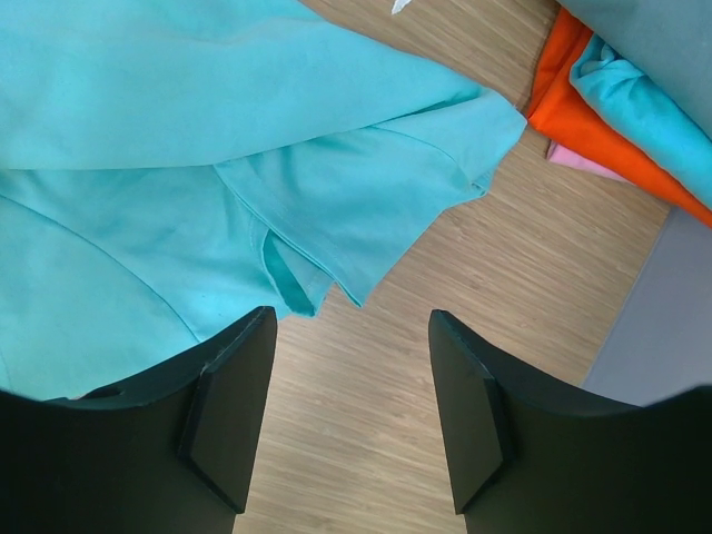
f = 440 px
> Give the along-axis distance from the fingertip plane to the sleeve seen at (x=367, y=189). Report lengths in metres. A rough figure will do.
Close to 0.17 m.
